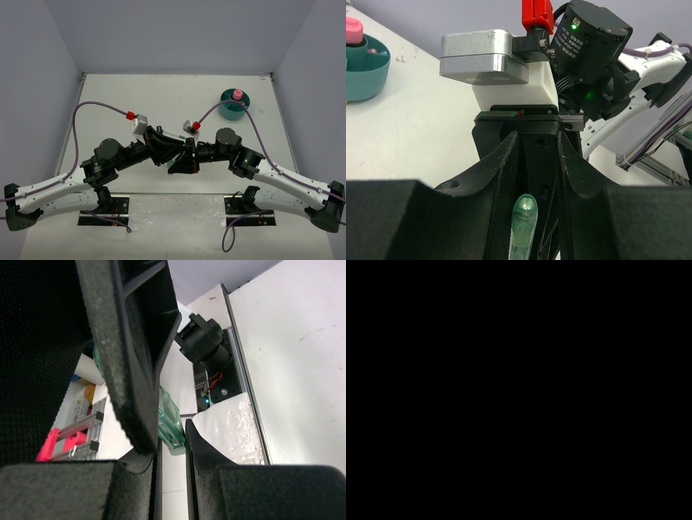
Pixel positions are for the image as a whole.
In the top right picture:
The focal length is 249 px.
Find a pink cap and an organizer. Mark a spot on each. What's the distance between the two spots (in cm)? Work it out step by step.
Pink cap: pixel (349, 28), depth ~ 45.8 cm
Organizer: pixel (362, 71), depth ~ 47.1 cm
Difference in the image plane ~ 7.9 cm
Depth difference = 47.1 - 45.8 = 1.3 cm
Straight-line distance = sqrt(difference in the image plane**2 + depth difference**2) = sqrt(7.9**2 + 1.3**2) = 8.0 cm
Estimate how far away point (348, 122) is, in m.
0.483
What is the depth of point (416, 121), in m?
0.564
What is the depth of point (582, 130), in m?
0.166
